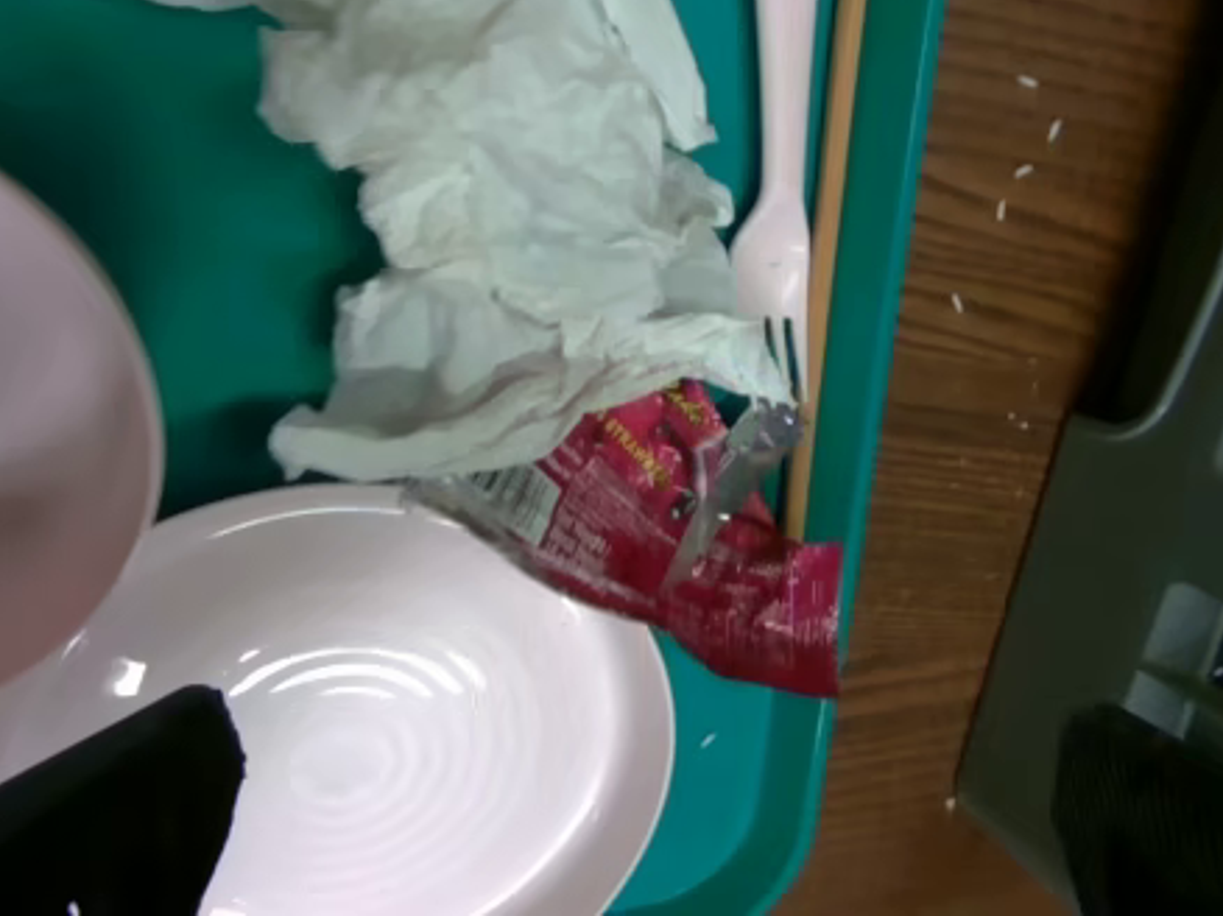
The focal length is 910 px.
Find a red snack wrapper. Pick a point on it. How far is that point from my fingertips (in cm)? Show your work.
Where the fingertips would meet: at (641, 737), depth ≈ 9.5 cm
Red snack wrapper: at (587, 512), depth ≈ 23.5 cm
Ahead = object depth - fingertip depth = 23.5 - 9.5 = 14.0 cm
Right of the fingertips ≈ -1.5 cm
Down from the fingertips ≈ -0.9 cm
Straight-line distance = √(ahead² + right² + down²) = √(14.0² + (-1.5)² + (-0.9)²) = 14.1 cm
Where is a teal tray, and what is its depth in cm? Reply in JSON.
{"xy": [93, 87], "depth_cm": 18.7}
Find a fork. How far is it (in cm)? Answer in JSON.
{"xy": [769, 255], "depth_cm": 24.3}
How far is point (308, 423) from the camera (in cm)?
18.4
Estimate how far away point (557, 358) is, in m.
0.204
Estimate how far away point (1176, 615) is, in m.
0.270
